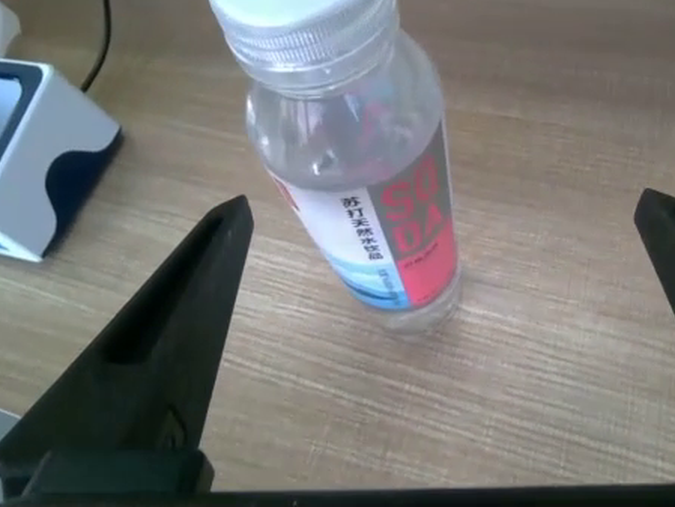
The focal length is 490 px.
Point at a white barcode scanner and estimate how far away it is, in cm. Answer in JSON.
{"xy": [21, 139], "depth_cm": 29.3}
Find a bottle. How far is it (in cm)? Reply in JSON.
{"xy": [346, 101], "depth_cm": 11.6}
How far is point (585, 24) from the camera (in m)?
0.371
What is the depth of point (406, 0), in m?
0.411
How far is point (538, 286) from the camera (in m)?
0.274
